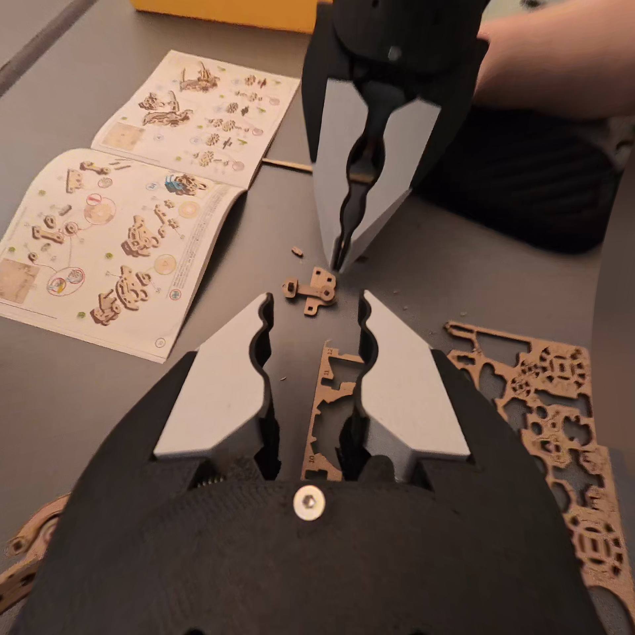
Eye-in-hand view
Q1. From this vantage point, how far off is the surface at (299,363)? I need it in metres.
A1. The surface at (299,363) sits about 0.175 metres away.

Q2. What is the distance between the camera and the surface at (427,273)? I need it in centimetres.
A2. About 20.4 centimetres from the camera.

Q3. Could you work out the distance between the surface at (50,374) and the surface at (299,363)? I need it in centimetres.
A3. It's about 15.4 centimetres.

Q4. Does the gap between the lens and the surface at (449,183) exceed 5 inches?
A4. Yep

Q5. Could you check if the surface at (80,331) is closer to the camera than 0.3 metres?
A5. Yep

